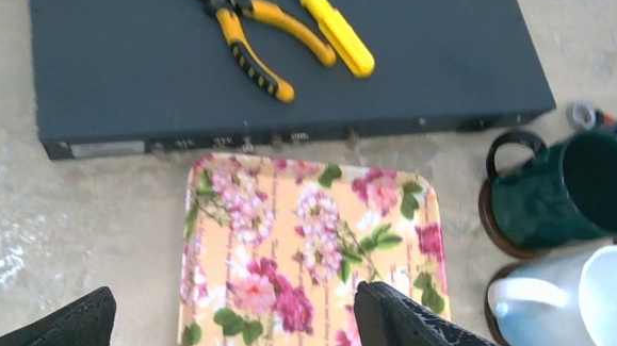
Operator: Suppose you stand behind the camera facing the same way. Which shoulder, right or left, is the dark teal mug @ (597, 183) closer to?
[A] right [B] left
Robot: [A]
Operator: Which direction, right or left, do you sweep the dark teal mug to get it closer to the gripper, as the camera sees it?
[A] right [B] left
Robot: [B]
